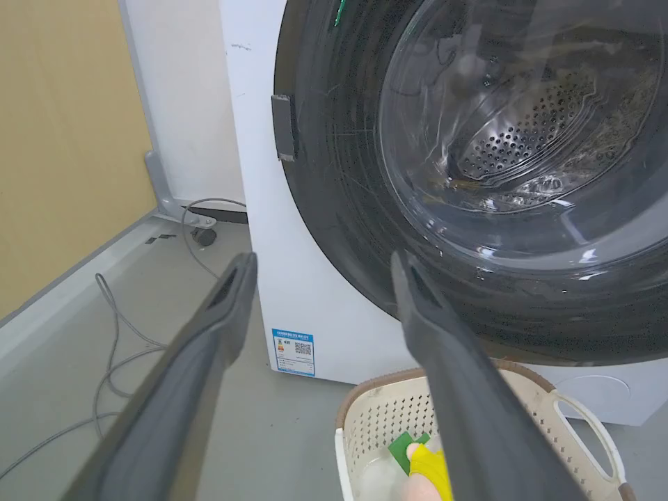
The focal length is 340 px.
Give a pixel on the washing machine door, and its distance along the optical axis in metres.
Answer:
(341, 209), 0.373 metres

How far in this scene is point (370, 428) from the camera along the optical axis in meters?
0.494

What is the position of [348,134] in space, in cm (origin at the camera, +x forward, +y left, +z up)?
(34.1, -1.4, 11.7)

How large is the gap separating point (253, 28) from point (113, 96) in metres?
0.718

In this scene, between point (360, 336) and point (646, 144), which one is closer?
point (646, 144)

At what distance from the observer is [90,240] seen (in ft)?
2.759

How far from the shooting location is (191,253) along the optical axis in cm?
99.4

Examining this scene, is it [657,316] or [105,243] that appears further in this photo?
[105,243]

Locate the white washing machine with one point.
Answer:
(256, 209)

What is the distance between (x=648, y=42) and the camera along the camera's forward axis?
0.924 feet

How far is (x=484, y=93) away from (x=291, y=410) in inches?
21.96

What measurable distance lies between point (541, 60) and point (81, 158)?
914 mm

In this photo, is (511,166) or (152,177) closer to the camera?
(511,166)

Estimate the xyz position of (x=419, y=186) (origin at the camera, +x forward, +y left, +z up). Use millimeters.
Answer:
(397, -100, 75)

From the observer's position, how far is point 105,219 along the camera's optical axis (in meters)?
0.874

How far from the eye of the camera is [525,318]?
1.281 ft

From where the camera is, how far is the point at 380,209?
0.383m

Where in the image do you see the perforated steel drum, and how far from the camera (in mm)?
[515, 132], 363 mm

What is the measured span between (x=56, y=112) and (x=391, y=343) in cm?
82.3

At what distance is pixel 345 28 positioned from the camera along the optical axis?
282 mm
